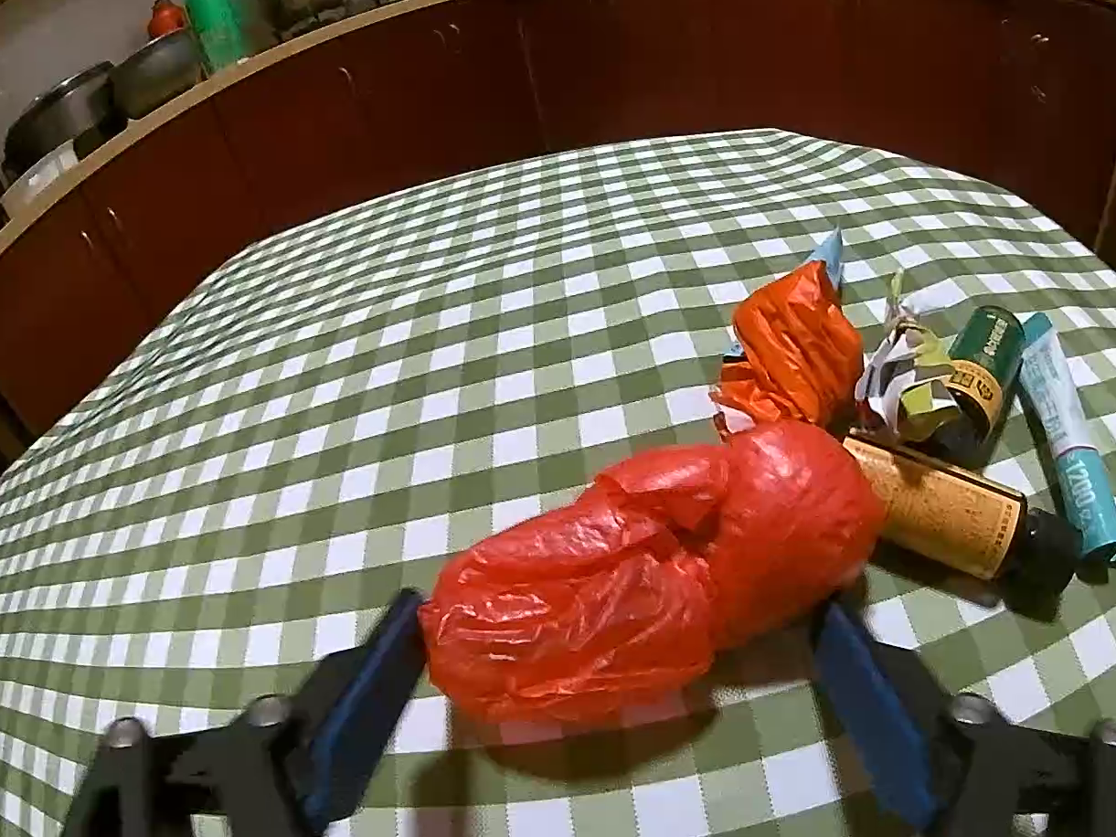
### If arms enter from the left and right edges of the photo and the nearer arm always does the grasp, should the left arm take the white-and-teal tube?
no

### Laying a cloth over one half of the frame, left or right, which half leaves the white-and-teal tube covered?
right

